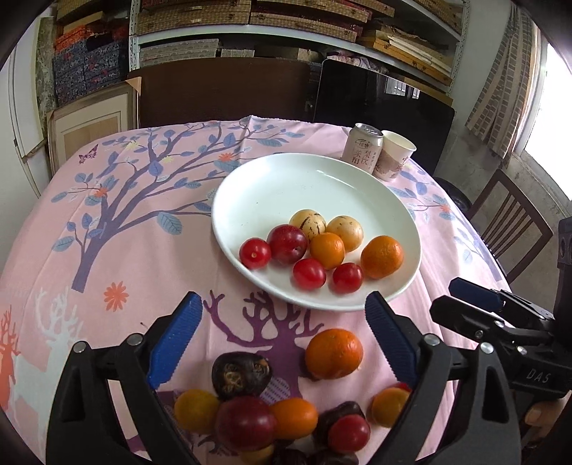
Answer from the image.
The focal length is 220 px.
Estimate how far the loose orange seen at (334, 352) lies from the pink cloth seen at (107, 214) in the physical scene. Around 320mm.
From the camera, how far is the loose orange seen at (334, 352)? Around 138mm.
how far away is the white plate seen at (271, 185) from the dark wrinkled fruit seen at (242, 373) Around 240mm.
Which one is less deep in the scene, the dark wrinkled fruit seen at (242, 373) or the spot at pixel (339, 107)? The dark wrinkled fruit seen at (242, 373).
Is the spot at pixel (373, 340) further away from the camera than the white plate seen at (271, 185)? No.
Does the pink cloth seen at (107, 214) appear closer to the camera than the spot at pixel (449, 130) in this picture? Yes.
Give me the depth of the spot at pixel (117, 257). Around 198mm.
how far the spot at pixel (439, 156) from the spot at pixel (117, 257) Around 1669mm.
